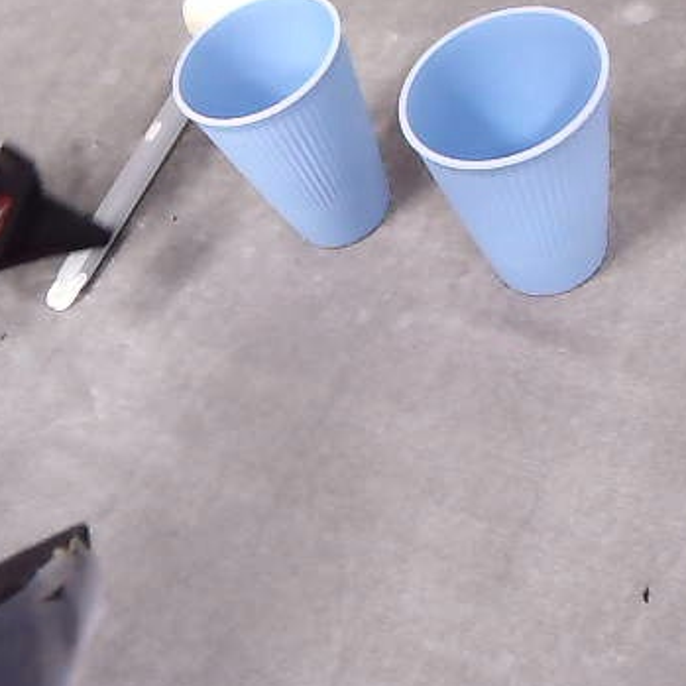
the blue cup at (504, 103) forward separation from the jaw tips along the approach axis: 293mm
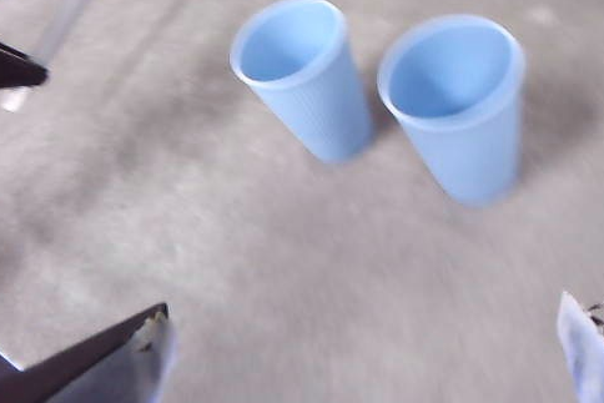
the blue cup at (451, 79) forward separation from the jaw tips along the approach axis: 269mm
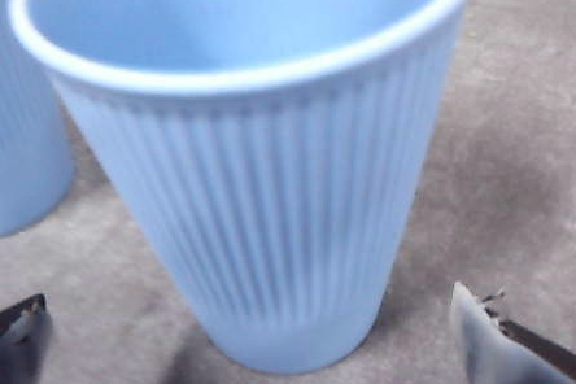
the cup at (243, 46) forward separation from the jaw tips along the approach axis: 43mm
